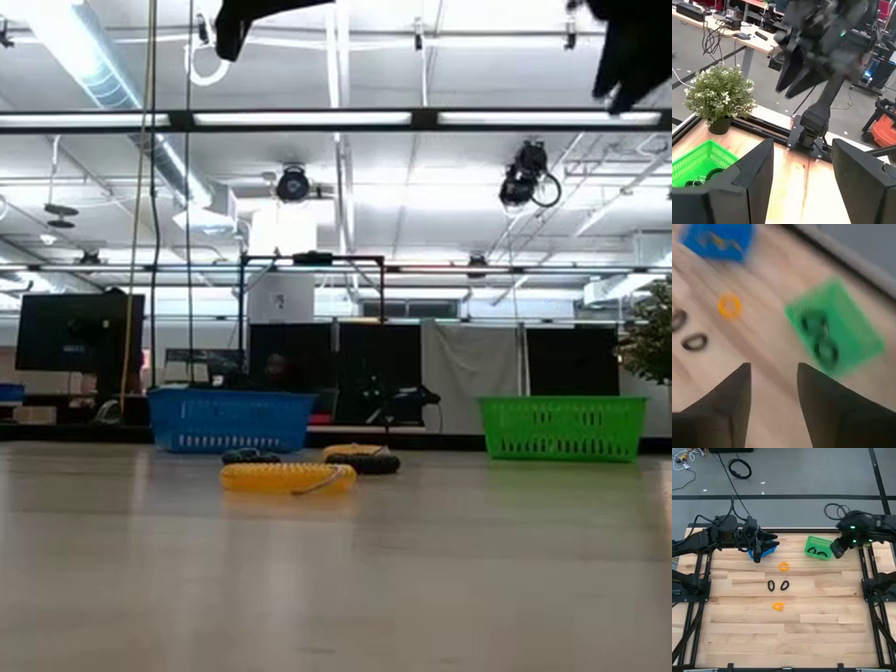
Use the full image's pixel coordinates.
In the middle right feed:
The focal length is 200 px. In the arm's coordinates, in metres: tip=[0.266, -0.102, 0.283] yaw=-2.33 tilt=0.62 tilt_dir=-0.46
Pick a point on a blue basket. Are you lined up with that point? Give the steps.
Blue basket: at (717, 239)
Where the gripper would land if lowered vertically: (794, 381)
Offset right in the picture ≈ -0.162 m
Offset up in the picture ≈ 0.320 m
Picture right, in the arm's axes = (cos(yaw), sin(yaw)) = (cos(-2.33), sin(-2.33)) = (-0.688, -0.725)
Picture up, in the arm's axes = (-sin(yaw), cos(yaw)) = (0.725, -0.688)
Move = offset right × picture right + offset up × picture up = -0.162 × (-0.688, -0.725) + 0.320 × (0.725, -0.688) = (0.343, -0.103) m
New position = tip + move = (0.266, -0.102) + (0.343, -0.103) = (0.609, -0.205) m
Length of the move = √(0.343² + (-0.103)²) = 0.358 m
Lined up (within 0.02 m)? 0.358 ≥ 0.02, so no
